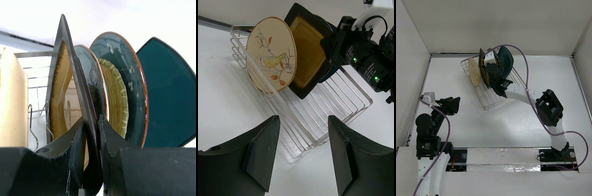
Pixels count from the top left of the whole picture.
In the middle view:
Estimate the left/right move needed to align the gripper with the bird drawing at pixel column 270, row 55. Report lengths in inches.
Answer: 3.7 in left.
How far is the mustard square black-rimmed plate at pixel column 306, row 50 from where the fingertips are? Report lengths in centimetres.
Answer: 32.3 cm.
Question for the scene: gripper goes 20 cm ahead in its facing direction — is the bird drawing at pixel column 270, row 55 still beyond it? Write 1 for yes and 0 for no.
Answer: 1
